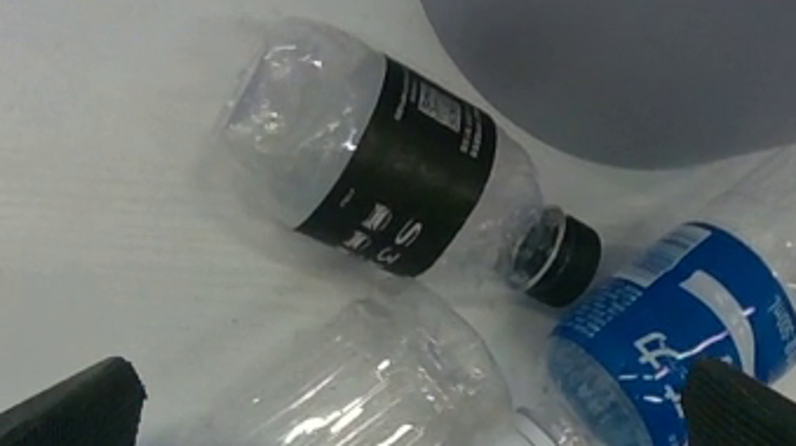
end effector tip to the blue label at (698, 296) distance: 7.0 inches
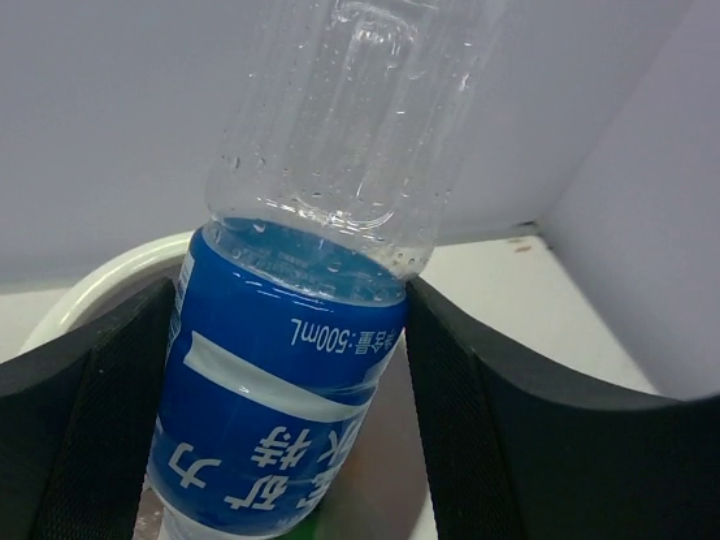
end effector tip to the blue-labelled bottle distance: 1.4 inches
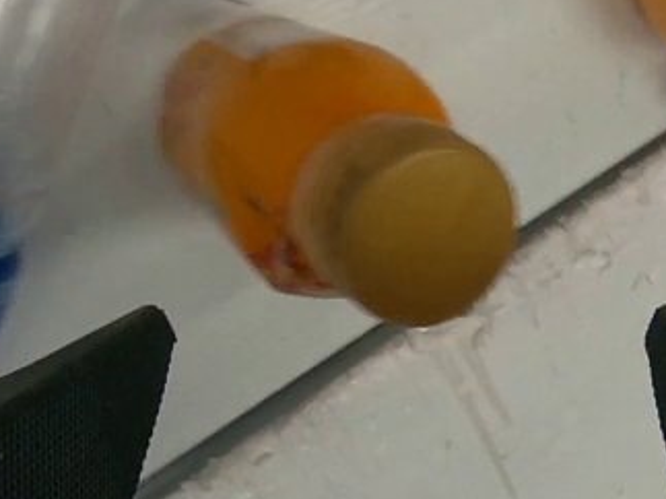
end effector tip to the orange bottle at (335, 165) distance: 1.5 inches
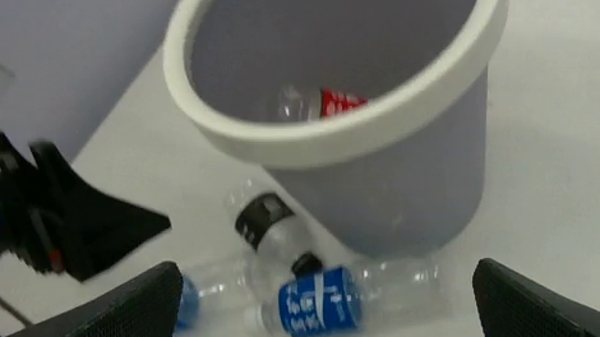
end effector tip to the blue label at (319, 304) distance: 13.2 inches
